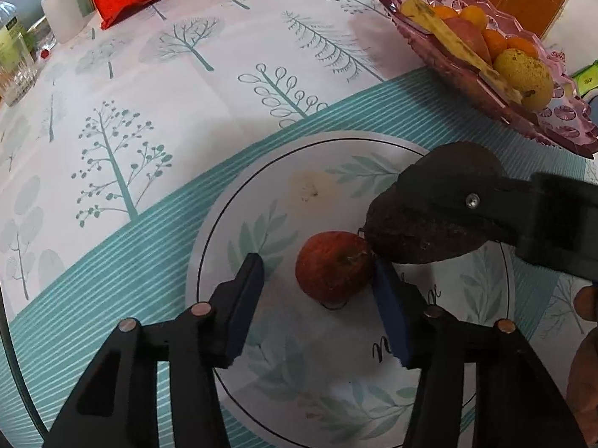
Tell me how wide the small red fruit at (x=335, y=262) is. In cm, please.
The small red fruit at (x=335, y=262): about 3.4 cm.
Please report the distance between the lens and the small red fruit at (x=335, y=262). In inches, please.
About 4.1 in.
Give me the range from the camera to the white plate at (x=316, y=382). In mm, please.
Maybe 103 mm.
